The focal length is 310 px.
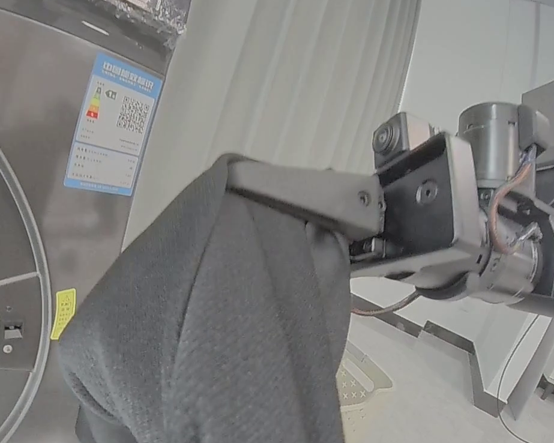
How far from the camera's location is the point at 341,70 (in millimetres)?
1363

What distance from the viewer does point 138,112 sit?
244mm

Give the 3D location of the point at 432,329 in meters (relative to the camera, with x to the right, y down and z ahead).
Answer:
(1.227, 0.809, 2.253)

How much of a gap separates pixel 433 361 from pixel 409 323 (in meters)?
0.47

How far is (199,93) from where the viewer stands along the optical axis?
0.81 metres

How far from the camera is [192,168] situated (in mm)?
862

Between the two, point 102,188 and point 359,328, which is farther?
point 359,328

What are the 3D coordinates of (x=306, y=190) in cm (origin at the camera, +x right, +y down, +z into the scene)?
(1.2, -1.3, 13.2)

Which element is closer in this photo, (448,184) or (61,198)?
(448,184)

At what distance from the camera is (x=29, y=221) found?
0.19 meters

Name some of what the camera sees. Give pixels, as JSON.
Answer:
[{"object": "garment", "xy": [222, 361]}]

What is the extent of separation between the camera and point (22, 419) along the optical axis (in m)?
0.21

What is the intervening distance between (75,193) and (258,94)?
860mm

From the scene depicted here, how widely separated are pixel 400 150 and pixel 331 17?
1.29m

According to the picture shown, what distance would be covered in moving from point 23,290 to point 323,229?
0.810ft

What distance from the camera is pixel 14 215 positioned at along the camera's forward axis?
0.603 feet

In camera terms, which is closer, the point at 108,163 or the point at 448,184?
the point at 448,184

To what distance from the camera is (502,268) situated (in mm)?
160
